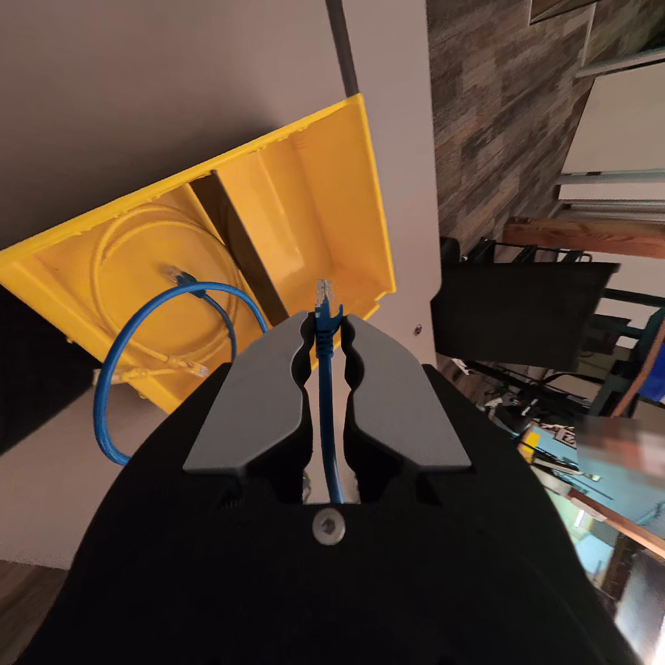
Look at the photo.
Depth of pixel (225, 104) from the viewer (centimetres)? 26.2
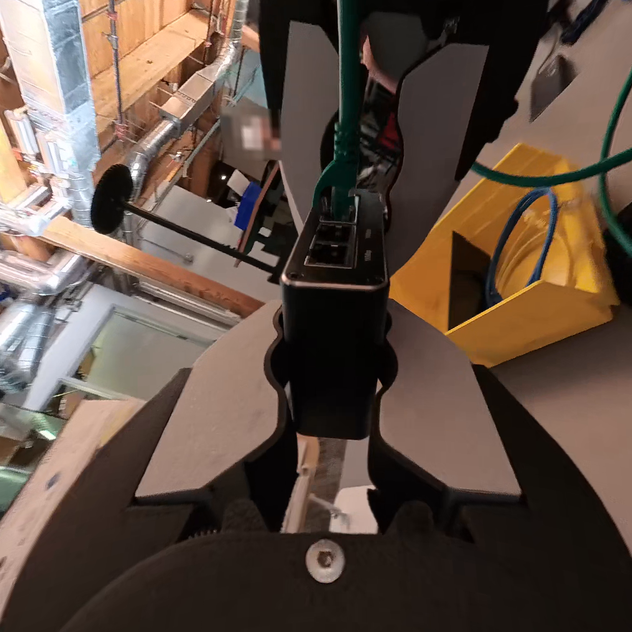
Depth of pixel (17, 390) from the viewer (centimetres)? 296.8
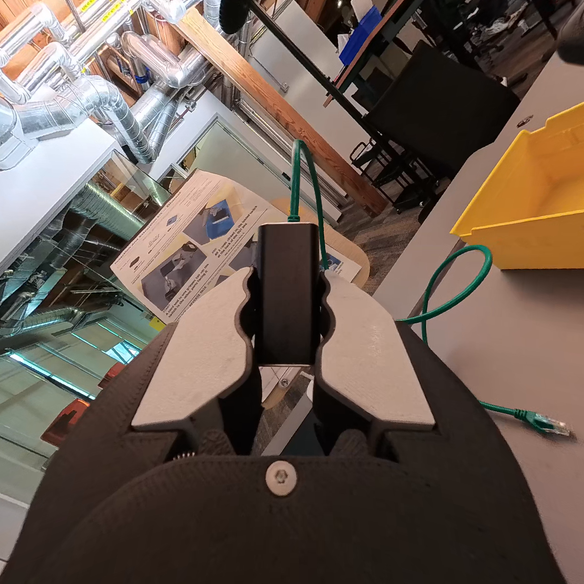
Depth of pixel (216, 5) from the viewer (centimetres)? 270.8
